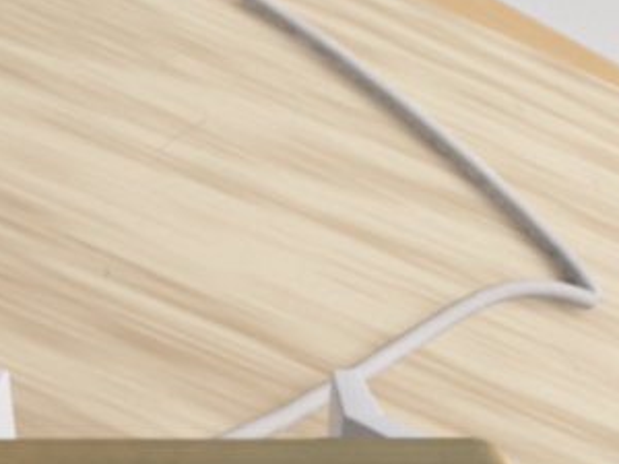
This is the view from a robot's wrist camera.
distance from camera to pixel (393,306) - 26.2 cm
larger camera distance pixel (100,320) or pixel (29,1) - Pixel (29,1)
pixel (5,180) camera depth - 24.3 cm
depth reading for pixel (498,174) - 30.1 cm
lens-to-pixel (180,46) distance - 28.7 cm
